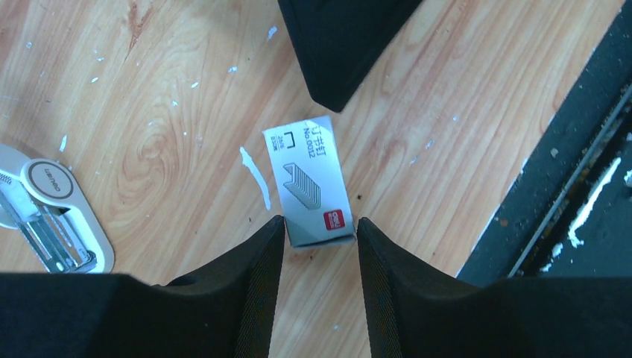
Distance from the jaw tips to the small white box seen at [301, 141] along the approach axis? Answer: The small white box seen at [301, 141] is 0.9 inches ahead.
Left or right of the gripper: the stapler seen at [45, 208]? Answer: Looks like left.
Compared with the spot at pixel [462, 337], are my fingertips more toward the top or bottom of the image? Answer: The fingertips are nearer the top of the image than the spot at pixel [462, 337].
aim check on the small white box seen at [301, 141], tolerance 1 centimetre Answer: Nope.
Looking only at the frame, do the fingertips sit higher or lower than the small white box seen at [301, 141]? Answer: In the frame, the fingertips appear lower than the small white box seen at [301, 141].
